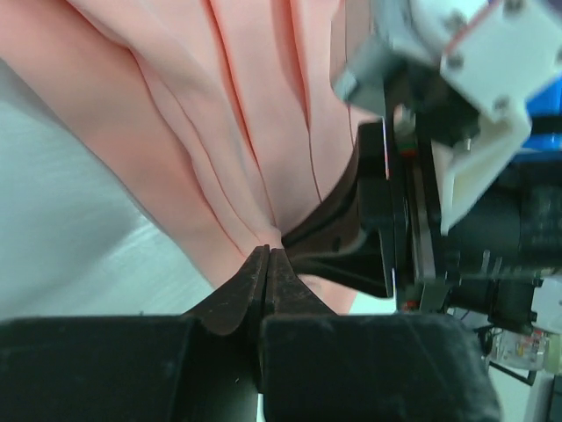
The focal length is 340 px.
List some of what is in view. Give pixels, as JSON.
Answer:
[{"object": "skirt", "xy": [219, 114]}]

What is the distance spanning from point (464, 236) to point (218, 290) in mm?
102

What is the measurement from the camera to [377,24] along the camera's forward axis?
7.8 cm

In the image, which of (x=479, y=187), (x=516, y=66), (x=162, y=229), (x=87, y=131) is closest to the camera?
(x=516, y=66)

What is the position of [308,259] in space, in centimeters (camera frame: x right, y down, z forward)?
(1.5, 2.6, 20.4)

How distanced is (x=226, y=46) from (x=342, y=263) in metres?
0.132

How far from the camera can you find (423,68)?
85 millimetres

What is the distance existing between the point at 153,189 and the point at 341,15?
10.9 centimetres

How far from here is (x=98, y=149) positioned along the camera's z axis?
14.8cm

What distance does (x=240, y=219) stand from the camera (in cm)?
18.9

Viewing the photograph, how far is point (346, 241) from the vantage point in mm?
163

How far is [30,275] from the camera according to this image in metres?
0.136

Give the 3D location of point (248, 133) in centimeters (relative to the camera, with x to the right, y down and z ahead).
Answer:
(-2.0, -4.7, 19.3)

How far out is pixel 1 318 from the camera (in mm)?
132

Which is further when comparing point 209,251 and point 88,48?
point 209,251

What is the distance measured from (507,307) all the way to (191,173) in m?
0.504

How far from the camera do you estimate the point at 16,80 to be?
0.414 ft

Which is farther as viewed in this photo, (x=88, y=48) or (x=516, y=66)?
(x=88, y=48)
